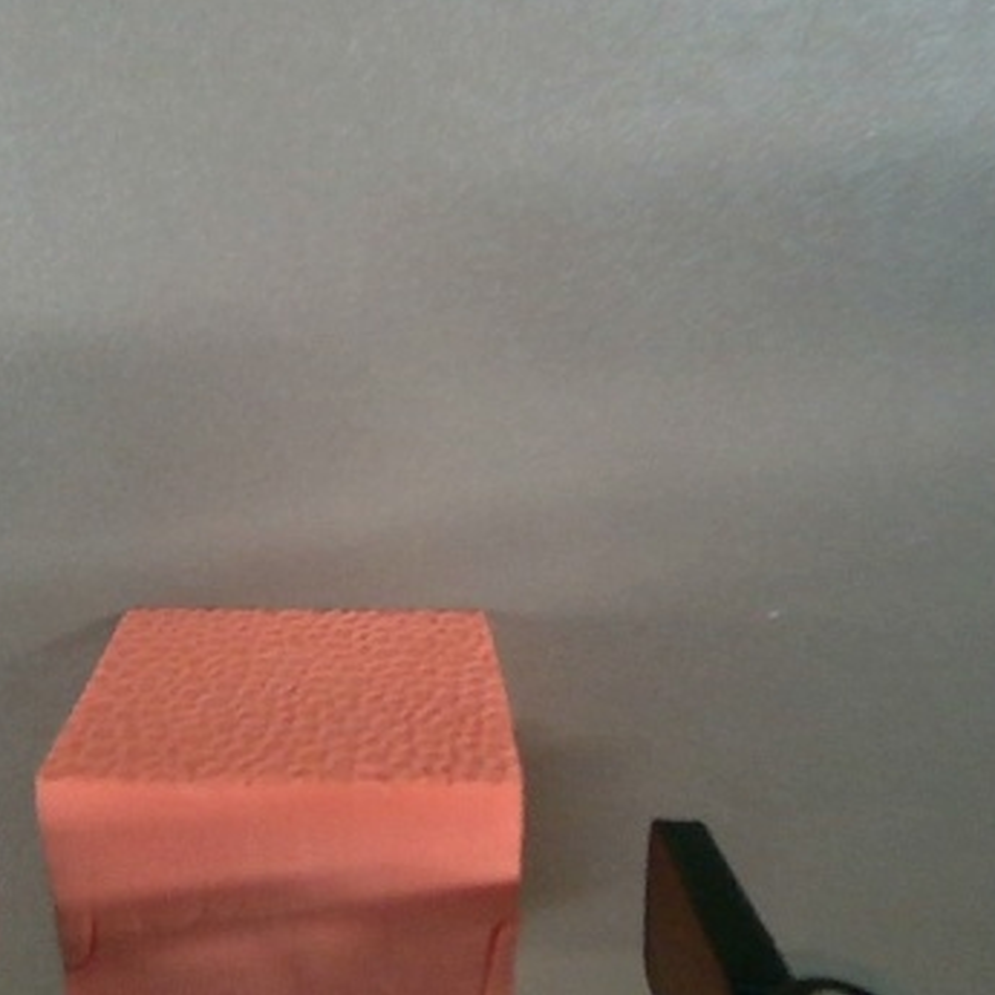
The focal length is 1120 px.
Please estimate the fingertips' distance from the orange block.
1.8 inches.
